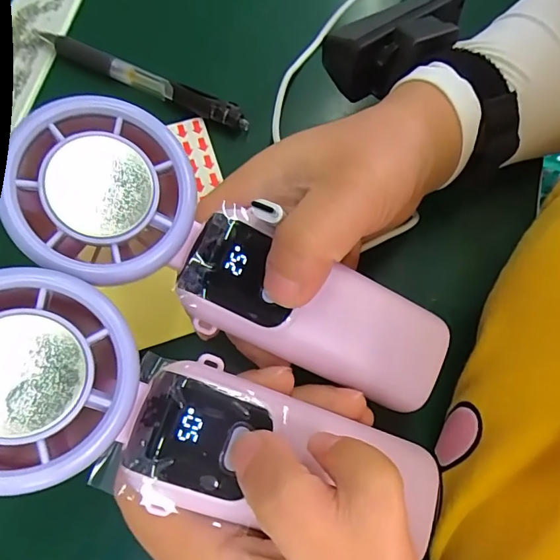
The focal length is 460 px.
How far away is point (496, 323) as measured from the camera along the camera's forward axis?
187 millimetres

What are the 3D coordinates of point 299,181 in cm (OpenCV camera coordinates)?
(0.7, -3.6, 16.7)

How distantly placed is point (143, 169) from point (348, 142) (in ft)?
0.236

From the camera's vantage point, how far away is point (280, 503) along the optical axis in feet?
0.386

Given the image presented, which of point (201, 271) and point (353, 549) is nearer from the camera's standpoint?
point (353, 549)

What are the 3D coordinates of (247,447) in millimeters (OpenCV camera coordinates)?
(-10, 49, 134)

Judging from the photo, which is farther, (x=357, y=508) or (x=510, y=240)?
(x=510, y=240)

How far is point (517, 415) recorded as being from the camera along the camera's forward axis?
0.167 meters

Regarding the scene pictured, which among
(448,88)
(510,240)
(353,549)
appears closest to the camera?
(353,549)

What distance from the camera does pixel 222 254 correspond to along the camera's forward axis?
0.520 feet

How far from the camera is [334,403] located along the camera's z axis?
169 mm

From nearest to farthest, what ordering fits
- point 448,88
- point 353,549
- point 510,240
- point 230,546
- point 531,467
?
1. point 353,549
2. point 230,546
3. point 531,467
4. point 448,88
5. point 510,240

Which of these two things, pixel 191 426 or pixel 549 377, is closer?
pixel 191 426

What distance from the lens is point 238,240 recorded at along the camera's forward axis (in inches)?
6.30

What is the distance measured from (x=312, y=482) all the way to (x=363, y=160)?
0.339ft

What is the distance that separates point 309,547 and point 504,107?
190 mm

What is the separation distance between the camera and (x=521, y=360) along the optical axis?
172mm

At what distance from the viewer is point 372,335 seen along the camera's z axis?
0.178 meters

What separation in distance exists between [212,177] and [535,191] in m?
0.184

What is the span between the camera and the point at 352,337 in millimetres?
177

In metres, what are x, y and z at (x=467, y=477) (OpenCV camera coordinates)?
(0.072, 0.076, 0.178)

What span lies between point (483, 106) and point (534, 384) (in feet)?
0.385

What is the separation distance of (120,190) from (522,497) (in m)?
0.163
